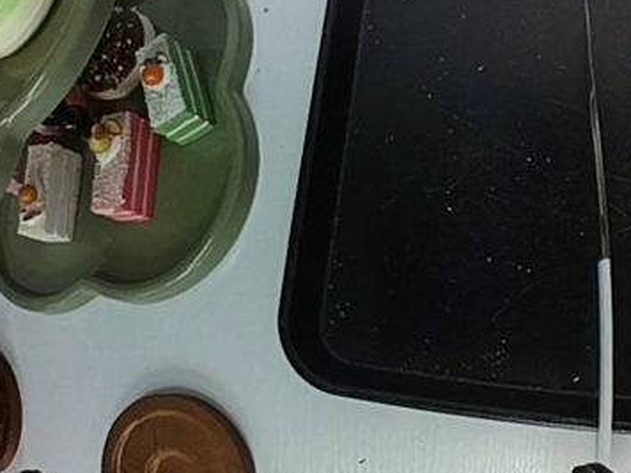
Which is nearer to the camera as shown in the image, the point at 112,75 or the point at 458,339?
the point at 458,339

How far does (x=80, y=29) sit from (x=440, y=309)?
0.223 metres

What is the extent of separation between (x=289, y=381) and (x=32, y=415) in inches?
8.43

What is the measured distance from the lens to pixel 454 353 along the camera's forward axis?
0.304 metres

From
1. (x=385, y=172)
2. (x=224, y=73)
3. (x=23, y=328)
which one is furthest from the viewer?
(x=23, y=328)

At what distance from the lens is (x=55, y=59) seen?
24.6 centimetres

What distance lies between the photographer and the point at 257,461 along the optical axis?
13.18 inches

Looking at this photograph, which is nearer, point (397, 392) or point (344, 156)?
point (397, 392)

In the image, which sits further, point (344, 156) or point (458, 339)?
point (344, 156)

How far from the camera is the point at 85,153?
16.71 inches

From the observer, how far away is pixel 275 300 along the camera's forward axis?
13.76 inches

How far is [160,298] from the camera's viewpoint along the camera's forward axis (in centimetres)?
37.2

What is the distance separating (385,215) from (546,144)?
0.096m

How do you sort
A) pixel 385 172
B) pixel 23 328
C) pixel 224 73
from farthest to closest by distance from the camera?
pixel 23 328 → pixel 224 73 → pixel 385 172

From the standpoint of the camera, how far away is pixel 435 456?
0.977ft

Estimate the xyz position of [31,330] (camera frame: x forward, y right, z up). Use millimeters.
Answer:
(423, -214, -73)

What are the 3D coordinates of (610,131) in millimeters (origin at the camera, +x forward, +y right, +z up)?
(290, 155, 53)

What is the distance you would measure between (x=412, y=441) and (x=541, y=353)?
0.081 metres

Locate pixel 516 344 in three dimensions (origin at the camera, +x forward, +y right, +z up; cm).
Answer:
(29.2, 10.1, -5.5)

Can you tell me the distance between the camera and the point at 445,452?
11.65 inches

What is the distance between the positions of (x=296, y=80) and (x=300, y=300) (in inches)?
5.50

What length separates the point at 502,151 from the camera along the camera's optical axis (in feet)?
1.025

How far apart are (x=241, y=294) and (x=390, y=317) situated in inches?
3.63
